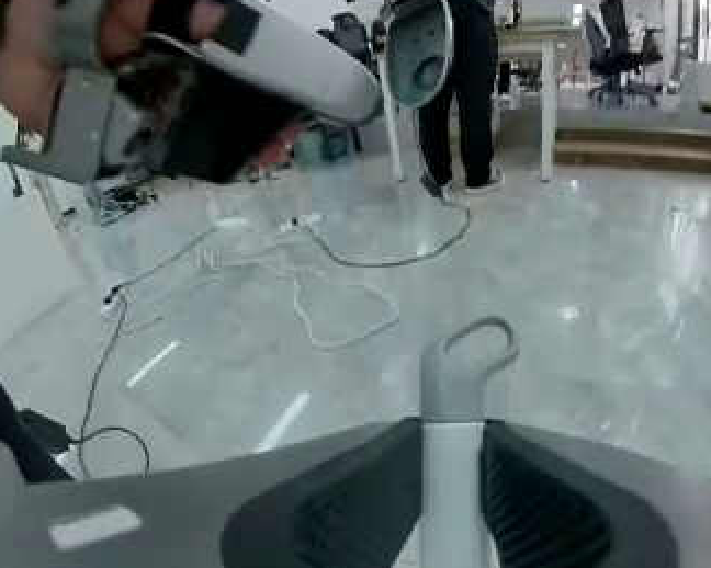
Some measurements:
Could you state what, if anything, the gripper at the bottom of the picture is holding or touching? The gripper appears to be touching a grey and white part with a loop-shaped end, which lies between its black ridged pads.
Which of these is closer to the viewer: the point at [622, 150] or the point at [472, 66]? the point at [472, 66]
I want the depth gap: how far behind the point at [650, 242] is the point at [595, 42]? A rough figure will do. approximately 1.8m
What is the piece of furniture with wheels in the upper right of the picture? A dark office chair
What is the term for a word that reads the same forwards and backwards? Such a word is called a palindrome.
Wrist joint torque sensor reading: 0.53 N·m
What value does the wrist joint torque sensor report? The wrist joint torque sensor reports 0.53 N·m.
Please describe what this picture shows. The picture shows a bright indoor workspace with a glossy pale floor, loose cables, a person in dark trousers standing near a table, and grey and black equipment close to the camera.
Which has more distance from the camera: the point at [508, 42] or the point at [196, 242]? the point at [196, 242]
